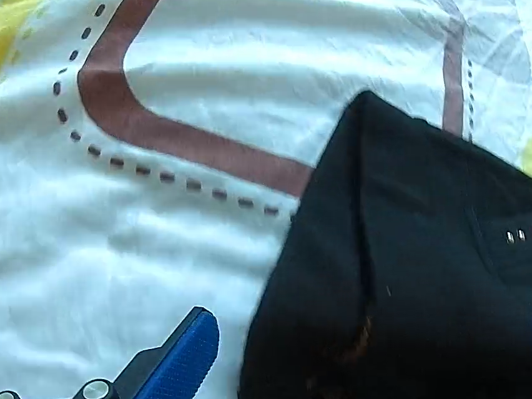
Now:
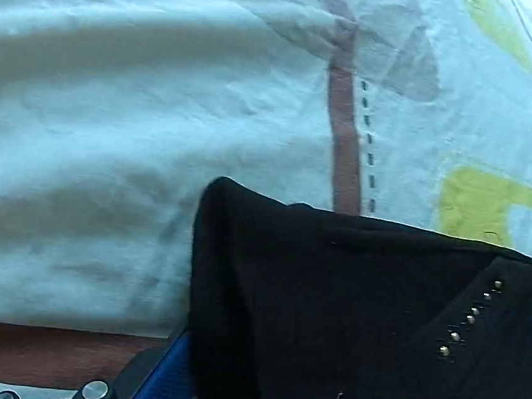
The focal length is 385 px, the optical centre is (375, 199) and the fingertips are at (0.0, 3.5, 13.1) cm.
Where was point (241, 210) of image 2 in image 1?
[375, 112]
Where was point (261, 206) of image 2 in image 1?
[392, 114]
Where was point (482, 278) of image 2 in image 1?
out of view
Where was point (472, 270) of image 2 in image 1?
out of view
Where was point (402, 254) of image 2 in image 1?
[489, 168]
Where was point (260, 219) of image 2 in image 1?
[388, 121]
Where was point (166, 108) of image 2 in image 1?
[337, 51]
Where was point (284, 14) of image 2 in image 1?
[413, 8]
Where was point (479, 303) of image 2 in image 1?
out of view
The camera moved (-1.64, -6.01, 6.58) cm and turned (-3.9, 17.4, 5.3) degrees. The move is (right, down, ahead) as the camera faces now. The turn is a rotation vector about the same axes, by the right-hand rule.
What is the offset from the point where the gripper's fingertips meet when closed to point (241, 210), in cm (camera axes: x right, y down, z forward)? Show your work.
In image 1: (375, 112)
Lens distortion: small
With the camera's turn undone = (375, 112) rotated by (3.9, -17.4, -5.3) degrees = (243, 85)
Shift in y = 85 - 210 = -125 px
Pixels from centre = 85 - 199 = -114 px
Depth = (focal length * move down - pixels from centre * move ahead) / shift = (385 * (-6.01) - (-114) * 6.58) / (-125) = (-2313.85 - (-750.12)) / (-125) = -1563.73 / (-125) = 12.5 cm
Right of the camera ~ -4.6 cm
Down from the camera ~ 0.4 cm
From the fingertips = (right, down, depth) - fingertips = (-4.6, 0.4, 12.5) - (0.0, 3.5, 13.1) = (-4.6, -3.1, -0.6) cm
Would the fingertips close on that exact spot? no
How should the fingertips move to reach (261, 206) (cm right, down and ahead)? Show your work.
In image 1: (392, 114)
Lens distortion: small
With the camera's turn undone = (392, 114) rotated by (3.9, -17.4, -5.3) degrees = (262, 87)
Shift in y = 87 - 206 = -119 px
Pixels from centre = 87 - 199 = -112 px
Depth = (focal length * move down - pixels from centre * move ahead) / shift = (385 * (-6.01) - (-112) * 6.58) / (-119) = (-2313.85 - (-736.96)) / (-119) = -1576.89 / (-119) = 13.3 cm
Right of the camera = (x - centre x) * depth / focal length = (261 - 375) * 13.3 / 385 = -3.9 cm
Down from the camera = (y - centre y) * depth / focal length = (206 - 199) * 13.3 / 385 = 0.2 cm
From the fingertips = (right, down, depth) - fingertips = (-3.9, 0.2, 13.3) - (0.0, 3.5, 13.1) = (-3.9, -3.3, 0.2) cm
Would the fingertips close on that exact spot? no
